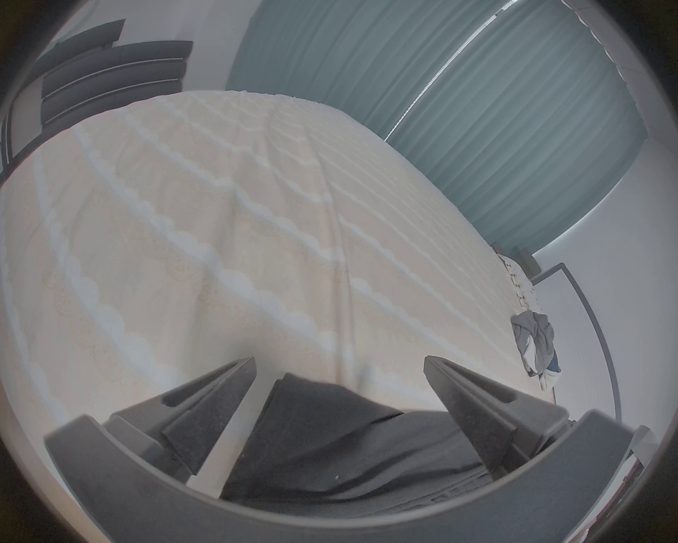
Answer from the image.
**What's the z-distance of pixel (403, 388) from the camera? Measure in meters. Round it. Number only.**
0.15

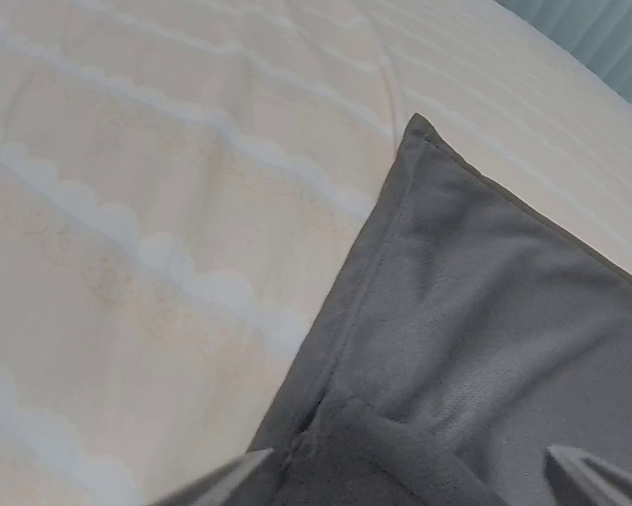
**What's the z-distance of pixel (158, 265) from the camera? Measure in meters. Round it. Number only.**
0.13

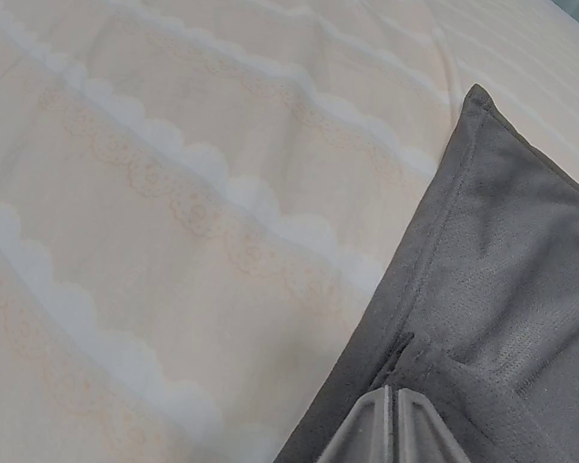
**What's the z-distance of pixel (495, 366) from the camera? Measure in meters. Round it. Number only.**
0.10

